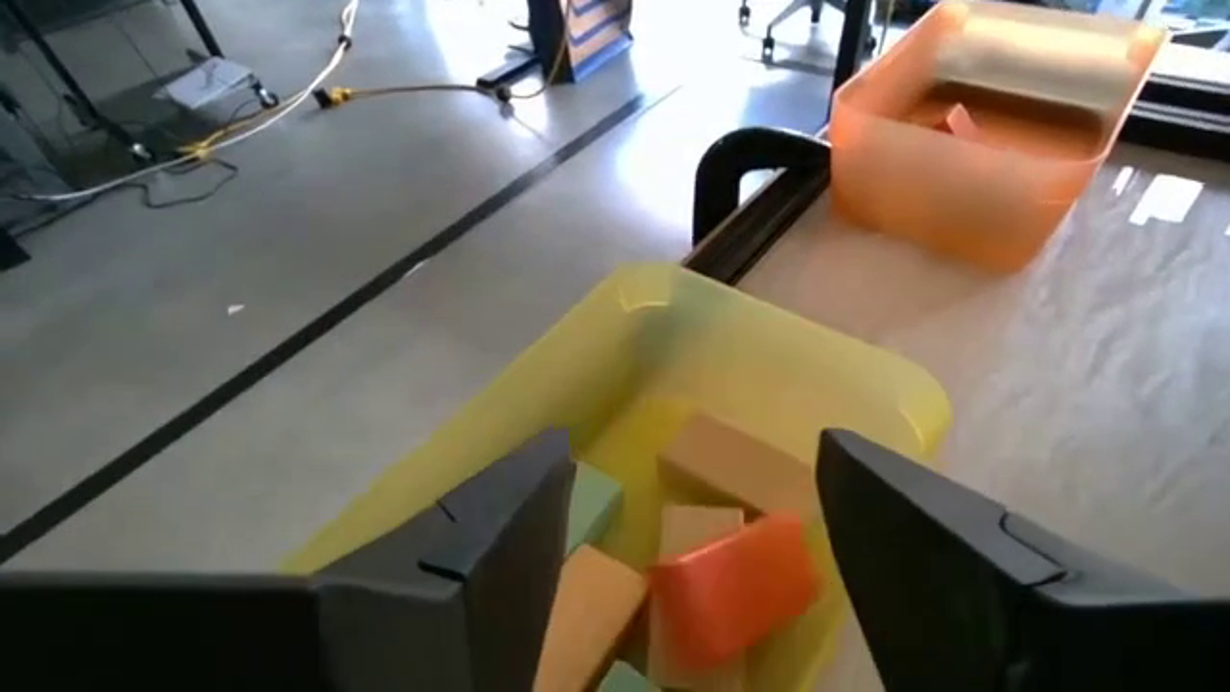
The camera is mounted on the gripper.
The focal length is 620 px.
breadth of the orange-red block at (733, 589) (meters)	0.030
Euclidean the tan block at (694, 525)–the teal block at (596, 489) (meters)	0.039
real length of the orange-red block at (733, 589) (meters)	0.050
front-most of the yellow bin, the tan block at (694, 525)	tan block
